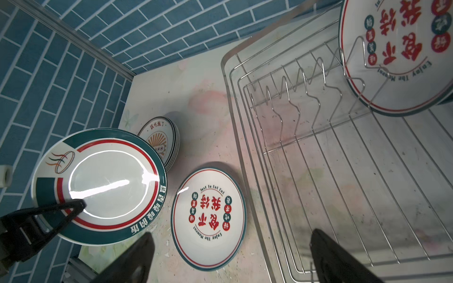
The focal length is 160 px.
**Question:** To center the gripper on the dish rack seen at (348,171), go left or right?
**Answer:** right

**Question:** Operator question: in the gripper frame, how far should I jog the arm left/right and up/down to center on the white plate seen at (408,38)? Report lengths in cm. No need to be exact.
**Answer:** 22 right, then 11 up

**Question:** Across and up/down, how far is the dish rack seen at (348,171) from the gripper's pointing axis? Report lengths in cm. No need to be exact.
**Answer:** 21 right, then 7 down

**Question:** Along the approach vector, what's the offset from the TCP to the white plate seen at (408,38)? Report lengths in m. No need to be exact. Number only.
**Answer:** 0.17

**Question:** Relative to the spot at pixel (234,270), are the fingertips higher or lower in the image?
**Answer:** higher

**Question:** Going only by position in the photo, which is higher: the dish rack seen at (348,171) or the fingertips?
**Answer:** the dish rack seen at (348,171)

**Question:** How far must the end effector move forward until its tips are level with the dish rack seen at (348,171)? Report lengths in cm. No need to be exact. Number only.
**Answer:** 17

